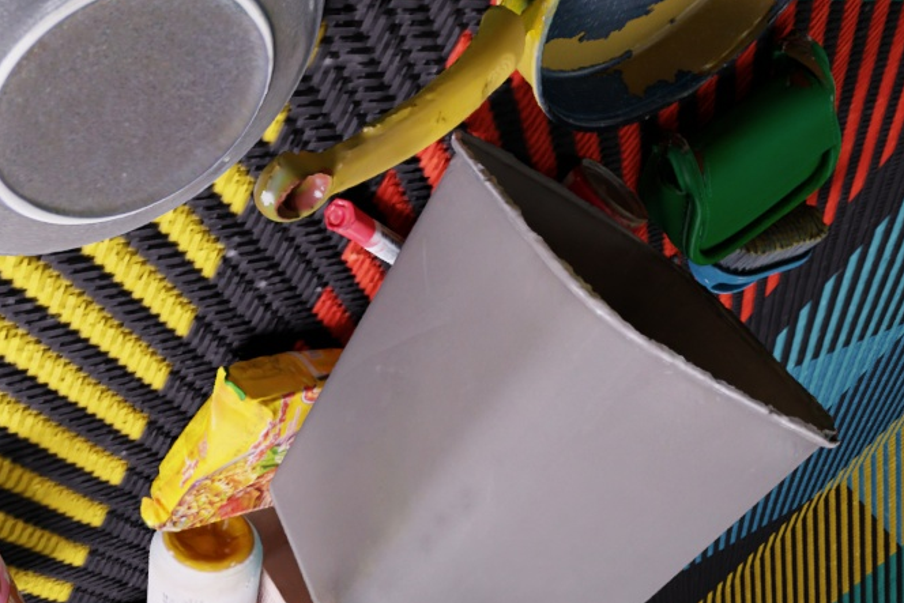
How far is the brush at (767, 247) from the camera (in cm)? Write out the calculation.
Edge pixels: (701, 285), (824, 223)
Physical span parallel to the image plane ≈ 10.7 cm
Apparent span = √((824 - 701)² + (285 - 223)²) = 138 px
Focal length ≈ 1250 px
Distance from the camera = focal length × physical span / apparent span = 1250 × 10.7 / 138 = 96.9 cm
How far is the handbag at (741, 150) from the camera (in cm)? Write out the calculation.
Edge pixels: (651, 221), (832, 74)
Physical span parallel to the image plane ≈ 14.7 cm
Apparent span = √((832 - 651)² + (221 - 74)²) = 233 px
Distance from the camera = focal length × physical span / apparent span = 1250 × 14.7 / 233 = 78.9 cm
